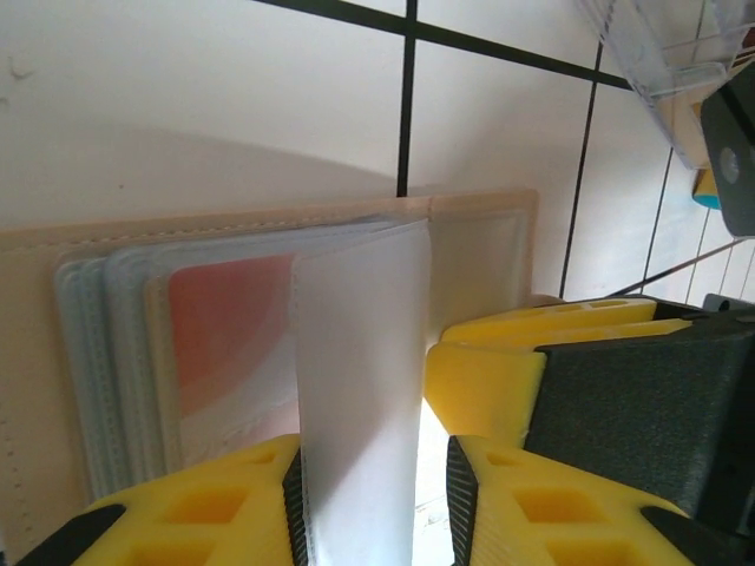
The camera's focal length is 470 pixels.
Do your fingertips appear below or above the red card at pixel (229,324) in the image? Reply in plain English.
In the image, the fingertips are below the red card at pixel (229,324).
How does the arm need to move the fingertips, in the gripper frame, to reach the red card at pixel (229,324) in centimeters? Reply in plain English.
To get to the red card at pixel (229,324): 3.2 cm left, 2.2 cm up and 1.4 cm forward.
